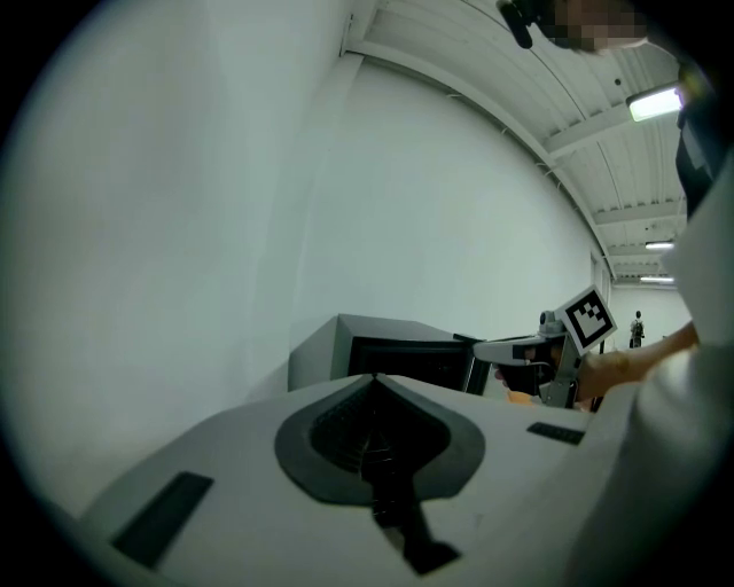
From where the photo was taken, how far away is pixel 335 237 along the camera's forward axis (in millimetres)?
692

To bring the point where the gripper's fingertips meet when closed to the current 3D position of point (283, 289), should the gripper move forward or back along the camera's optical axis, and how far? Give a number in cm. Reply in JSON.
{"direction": "forward", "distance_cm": 48.1}

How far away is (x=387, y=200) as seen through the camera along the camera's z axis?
29.25 inches

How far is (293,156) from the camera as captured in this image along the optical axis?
57.5 cm

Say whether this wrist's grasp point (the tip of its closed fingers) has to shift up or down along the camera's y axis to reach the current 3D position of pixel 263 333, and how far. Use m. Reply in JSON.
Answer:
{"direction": "down", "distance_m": 0.100}

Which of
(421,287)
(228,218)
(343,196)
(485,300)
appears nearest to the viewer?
(228,218)

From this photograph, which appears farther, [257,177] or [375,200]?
[375,200]

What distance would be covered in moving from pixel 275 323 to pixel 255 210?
416 millimetres

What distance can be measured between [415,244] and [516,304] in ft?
2.998

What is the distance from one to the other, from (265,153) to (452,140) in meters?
1.081

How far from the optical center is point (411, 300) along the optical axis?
795 mm

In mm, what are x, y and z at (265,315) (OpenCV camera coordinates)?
(-383, 89, 571)

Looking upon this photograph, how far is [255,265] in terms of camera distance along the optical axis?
55.3 cm

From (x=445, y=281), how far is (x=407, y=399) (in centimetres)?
85.3

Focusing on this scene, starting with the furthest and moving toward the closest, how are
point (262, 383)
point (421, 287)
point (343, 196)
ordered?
point (421, 287), point (343, 196), point (262, 383)

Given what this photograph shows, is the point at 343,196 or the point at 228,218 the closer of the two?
the point at 228,218

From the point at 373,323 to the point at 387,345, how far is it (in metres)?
0.186

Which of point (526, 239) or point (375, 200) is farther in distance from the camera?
point (526, 239)

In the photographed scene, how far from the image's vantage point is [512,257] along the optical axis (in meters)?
0.989

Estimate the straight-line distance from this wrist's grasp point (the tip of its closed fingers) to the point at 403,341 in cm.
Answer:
31.0

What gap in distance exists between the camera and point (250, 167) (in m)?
0.445

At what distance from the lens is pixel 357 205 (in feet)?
2.325

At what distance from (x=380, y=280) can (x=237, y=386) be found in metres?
0.730

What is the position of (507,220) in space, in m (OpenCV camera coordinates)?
(0.948, -0.493, 0.972)

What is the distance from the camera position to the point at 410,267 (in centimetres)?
78.6

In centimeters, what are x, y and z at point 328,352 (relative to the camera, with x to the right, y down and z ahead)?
(-18.1, 26.2, 70.7)

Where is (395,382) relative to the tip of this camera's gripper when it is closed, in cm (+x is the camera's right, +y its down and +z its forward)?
(0.6, 0.1, -1.4)
